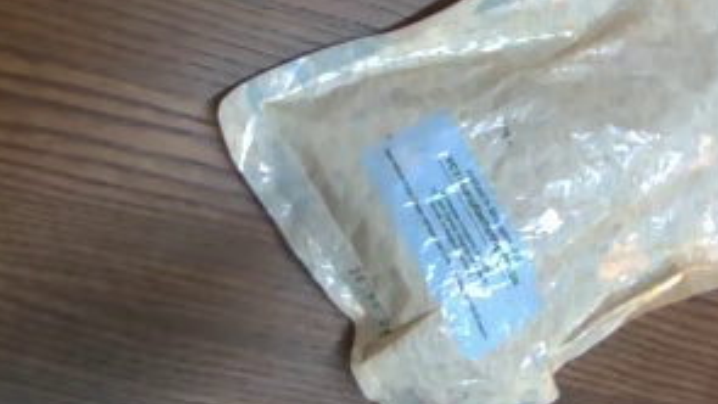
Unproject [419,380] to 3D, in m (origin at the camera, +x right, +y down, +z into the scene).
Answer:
(0.020, 0.060, 0.267)

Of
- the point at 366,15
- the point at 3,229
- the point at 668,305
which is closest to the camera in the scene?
the point at 3,229

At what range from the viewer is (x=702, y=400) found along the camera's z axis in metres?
0.322

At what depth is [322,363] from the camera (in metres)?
0.283

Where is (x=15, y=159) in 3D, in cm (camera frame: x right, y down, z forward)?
(-11.1, -1.4, 25.2)

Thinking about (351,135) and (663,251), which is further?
(663,251)

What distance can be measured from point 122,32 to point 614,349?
217 mm

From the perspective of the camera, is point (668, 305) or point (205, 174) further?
point (668, 305)

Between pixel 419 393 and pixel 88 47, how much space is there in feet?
0.522

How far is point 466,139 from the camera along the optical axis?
26.0 cm

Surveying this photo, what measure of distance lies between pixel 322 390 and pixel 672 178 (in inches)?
5.61

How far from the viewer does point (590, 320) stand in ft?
0.933

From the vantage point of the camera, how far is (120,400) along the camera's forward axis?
26.7 centimetres

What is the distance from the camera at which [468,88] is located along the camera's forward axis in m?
0.266

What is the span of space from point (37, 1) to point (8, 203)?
66 mm

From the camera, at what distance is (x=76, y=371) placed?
0.262 m

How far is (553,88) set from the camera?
268 mm

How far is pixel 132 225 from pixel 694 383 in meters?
0.227

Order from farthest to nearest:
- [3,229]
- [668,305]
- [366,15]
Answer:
[668,305] → [366,15] → [3,229]

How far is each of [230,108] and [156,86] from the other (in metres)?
0.026

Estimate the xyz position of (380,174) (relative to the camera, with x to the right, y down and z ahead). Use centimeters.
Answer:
(0.7, -0.9, 25.7)

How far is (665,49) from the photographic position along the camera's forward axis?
10.90 inches

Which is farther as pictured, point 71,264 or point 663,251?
point 663,251
